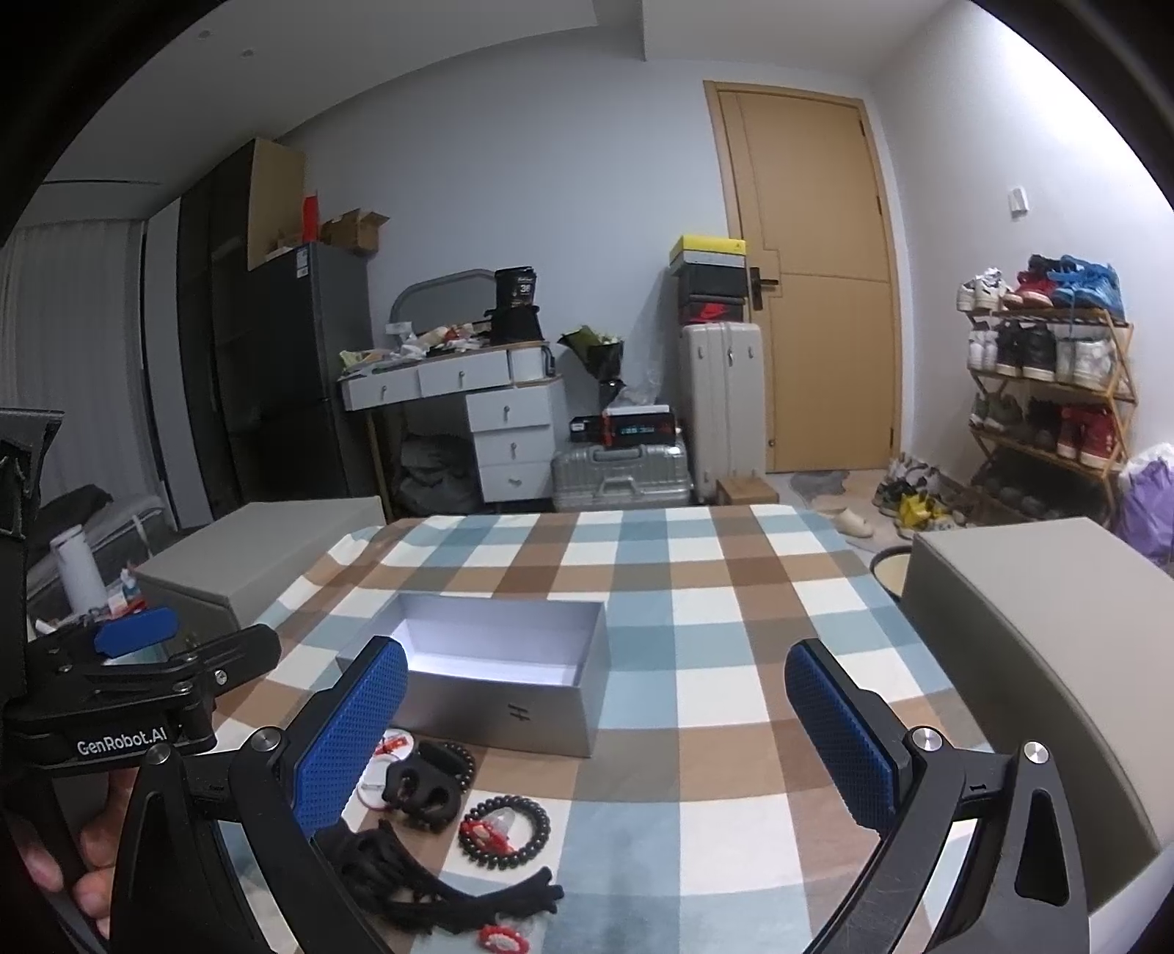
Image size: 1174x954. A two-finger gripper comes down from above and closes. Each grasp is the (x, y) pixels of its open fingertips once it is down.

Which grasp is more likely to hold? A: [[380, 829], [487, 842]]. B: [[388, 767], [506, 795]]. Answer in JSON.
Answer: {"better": "B", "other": "slips"}

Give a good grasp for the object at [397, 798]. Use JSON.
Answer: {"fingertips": [[386, 829], [475, 763]]}

